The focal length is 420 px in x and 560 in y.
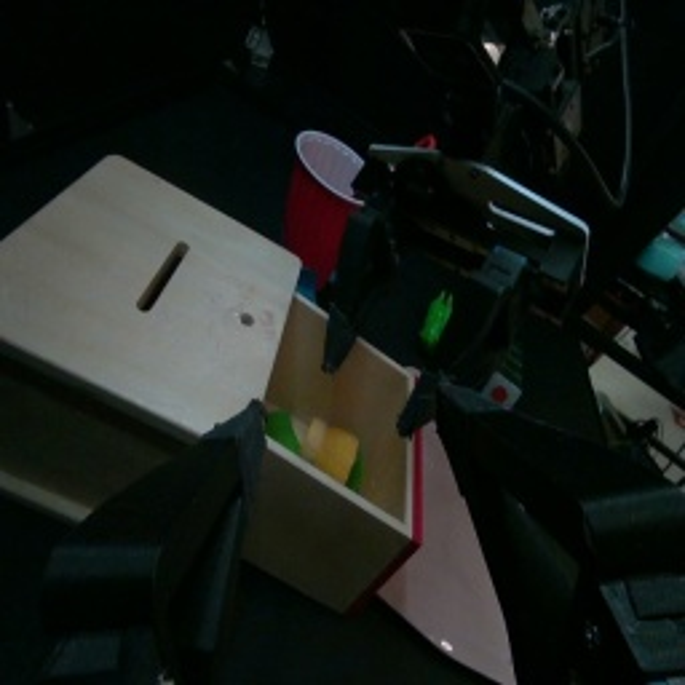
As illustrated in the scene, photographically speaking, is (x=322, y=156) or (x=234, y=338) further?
(x=322, y=156)

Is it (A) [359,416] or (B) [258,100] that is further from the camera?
(B) [258,100]

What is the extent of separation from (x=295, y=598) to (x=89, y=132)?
0.43 metres

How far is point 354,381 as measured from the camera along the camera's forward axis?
30.8 cm

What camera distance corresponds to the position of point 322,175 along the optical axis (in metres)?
0.48

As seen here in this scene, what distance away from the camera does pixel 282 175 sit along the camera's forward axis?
0.59m

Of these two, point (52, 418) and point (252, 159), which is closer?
point (52, 418)

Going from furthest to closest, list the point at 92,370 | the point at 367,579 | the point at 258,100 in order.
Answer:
the point at 258,100 → the point at 367,579 → the point at 92,370

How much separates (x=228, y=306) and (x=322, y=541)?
0.12 metres

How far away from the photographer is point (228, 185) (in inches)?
20.38

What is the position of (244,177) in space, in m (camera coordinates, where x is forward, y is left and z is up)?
(0.543, 0.118, 0.165)

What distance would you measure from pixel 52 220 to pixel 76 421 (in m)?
0.09

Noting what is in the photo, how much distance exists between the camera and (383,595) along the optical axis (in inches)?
11.79

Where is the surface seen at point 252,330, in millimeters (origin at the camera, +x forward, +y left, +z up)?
(249, 49, 7)

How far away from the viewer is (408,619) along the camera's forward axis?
0.30 metres

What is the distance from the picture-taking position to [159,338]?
0.714 ft

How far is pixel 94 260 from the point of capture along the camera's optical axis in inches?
8.93

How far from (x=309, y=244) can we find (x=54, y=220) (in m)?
0.25

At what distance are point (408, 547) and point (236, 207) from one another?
0.38 m

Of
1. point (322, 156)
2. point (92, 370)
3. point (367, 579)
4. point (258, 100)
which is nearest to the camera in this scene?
point (92, 370)

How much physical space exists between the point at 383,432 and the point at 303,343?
0.08m

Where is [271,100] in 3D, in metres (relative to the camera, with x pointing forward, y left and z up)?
(0.709, 0.109, 0.315)

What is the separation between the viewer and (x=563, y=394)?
0.58m
